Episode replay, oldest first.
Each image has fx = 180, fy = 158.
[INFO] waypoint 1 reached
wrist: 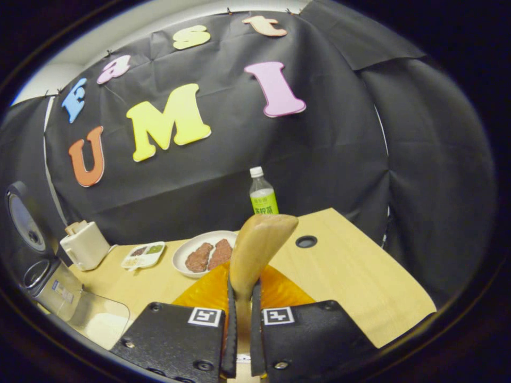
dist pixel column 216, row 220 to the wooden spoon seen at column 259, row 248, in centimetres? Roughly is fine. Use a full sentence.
In the real scene, pixel column 216, row 220 and the wooden spoon seen at column 259, row 248 are separated by 58 centimetres, point to point.
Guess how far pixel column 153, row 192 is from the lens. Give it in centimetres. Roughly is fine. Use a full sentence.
Seen from the camera, pixel column 153, row 192 lies at a depth of 59 centimetres.
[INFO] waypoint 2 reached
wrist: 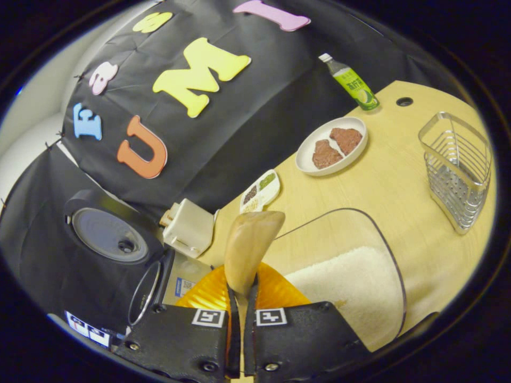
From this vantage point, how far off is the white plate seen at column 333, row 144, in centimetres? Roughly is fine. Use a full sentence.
Measured from the camera, the white plate seen at column 333, row 144 is 41 centimetres away.
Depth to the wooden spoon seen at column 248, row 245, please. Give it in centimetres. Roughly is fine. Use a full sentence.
The wooden spoon seen at column 248, row 245 has a depth from the camera of 9 centimetres.
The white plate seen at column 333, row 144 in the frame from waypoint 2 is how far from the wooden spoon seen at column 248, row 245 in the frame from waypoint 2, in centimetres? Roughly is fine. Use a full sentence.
The white plate seen at column 333, row 144 in the frame from waypoint 2 lies at a distance from the wooden spoon seen at column 248, row 245 in the frame from waypoint 2 of about 42 centimetres.
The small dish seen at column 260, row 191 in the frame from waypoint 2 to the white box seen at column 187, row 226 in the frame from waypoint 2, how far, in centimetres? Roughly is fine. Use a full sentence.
The distance from the small dish seen at column 260, row 191 in the frame from waypoint 2 to the white box seen at column 187, row 226 in the frame from waypoint 2 is 26 centimetres.
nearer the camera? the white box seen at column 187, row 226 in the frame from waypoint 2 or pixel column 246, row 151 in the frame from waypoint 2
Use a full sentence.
When the white box seen at column 187, row 226 in the frame from waypoint 2 and pixel column 246, row 151 in the frame from waypoint 2 are compared by distance to the camera, the closer is the white box seen at column 187, row 226 in the frame from waypoint 2.
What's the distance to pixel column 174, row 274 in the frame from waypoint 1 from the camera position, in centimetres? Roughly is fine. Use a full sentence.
From the lens, pixel column 174, row 274 in the frame from waypoint 1 is about 36 centimetres away.
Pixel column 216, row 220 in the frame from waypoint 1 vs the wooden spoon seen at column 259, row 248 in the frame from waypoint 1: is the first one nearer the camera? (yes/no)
No.
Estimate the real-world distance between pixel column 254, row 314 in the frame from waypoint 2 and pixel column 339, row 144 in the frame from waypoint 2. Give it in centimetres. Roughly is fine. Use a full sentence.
Pixel column 254, row 314 in the frame from waypoint 2 and pixel column 339, row 144 in the frame from waypoint 2 sit about 44 centimetres from each other.
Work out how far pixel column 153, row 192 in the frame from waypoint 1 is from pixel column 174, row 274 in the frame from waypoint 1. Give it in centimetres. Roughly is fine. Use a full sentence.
Going straight from pixel column 153, row 192 in the frame from waypoint 1 to pixel column 174, row 274 in the frame from waypoint 1 covers 39 centimetres.
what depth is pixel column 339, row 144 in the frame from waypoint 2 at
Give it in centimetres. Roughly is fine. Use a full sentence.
Pixel column 339, row 144 in the frame from waypoint 2 lies at roughly 39 centimetres from the camera.
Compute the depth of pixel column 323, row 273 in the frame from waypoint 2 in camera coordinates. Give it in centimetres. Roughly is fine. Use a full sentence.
The scene depth at pixel column 323, row 273 in the frame from waypoint 2 is 21 centimetres.
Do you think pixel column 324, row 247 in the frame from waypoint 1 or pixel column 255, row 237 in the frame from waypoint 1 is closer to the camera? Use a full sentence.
Comparing pixel column 324, row 247 in the frame from waypoint 1 with pixel column 255, row 237 in the frame from waypoint 1, the nearer to the camera is pixel column 255, row 237 in the frame from waypoint 1.
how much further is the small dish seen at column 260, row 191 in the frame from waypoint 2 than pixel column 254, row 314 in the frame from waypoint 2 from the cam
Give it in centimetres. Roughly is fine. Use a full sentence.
The small dish seen at column 260, row 191 in the frame from waypoint 2 is more remote from the camera than pixel column 254, row 314 in the frame from waypoint 2 by 47 centimetres.
